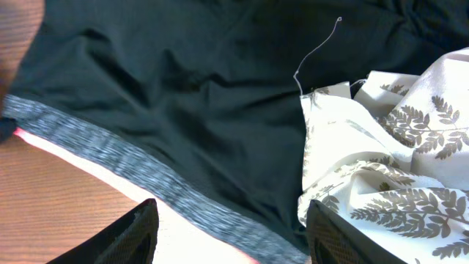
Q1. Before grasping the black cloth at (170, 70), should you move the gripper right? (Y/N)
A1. N

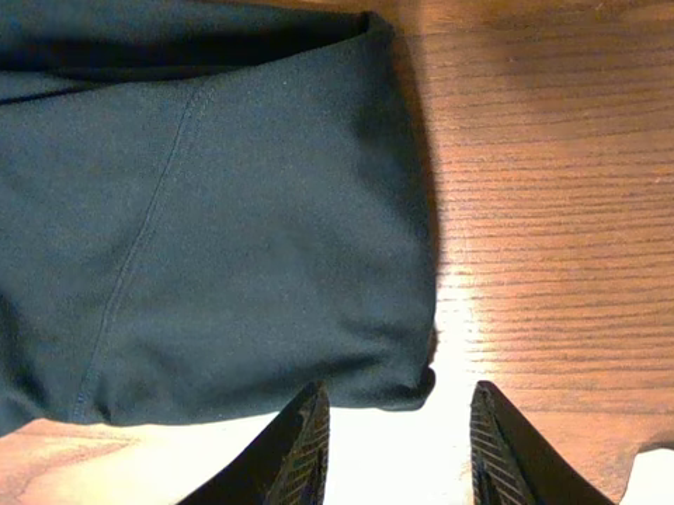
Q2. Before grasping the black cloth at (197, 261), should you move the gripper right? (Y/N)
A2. N

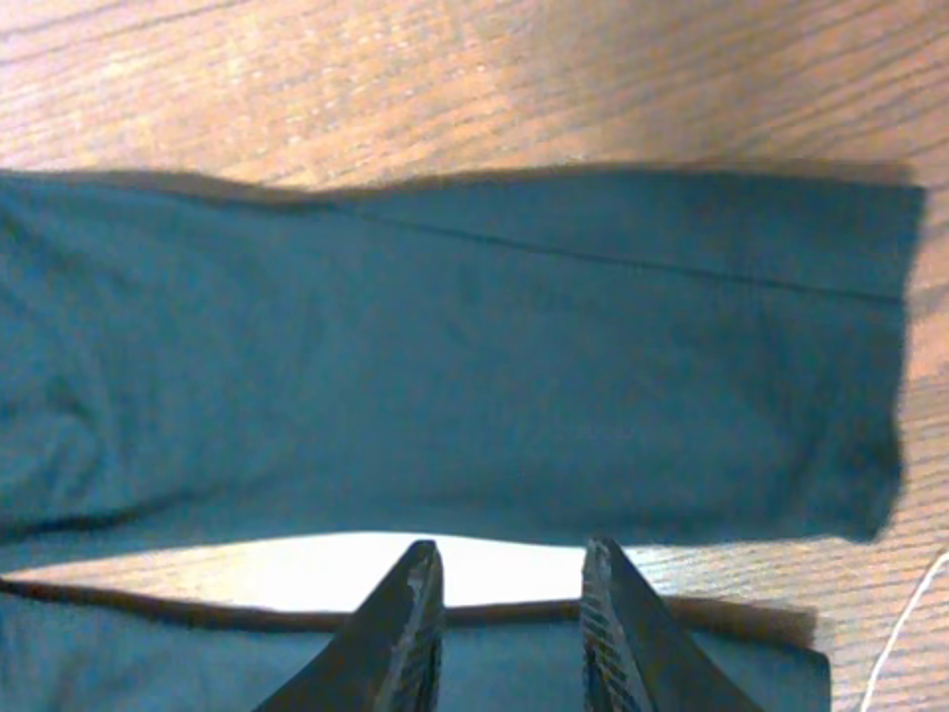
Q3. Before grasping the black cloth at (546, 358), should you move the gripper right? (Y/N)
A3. Y

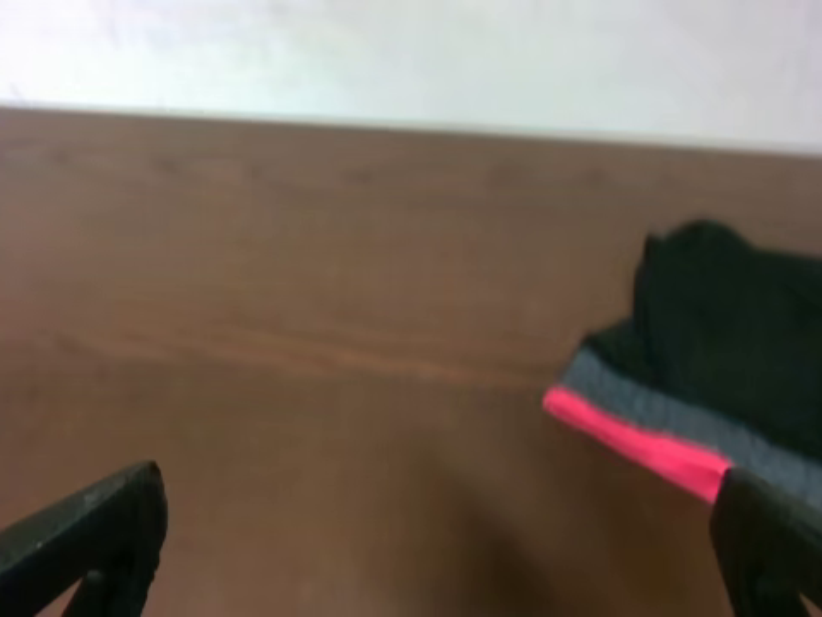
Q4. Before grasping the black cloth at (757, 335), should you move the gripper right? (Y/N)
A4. Y

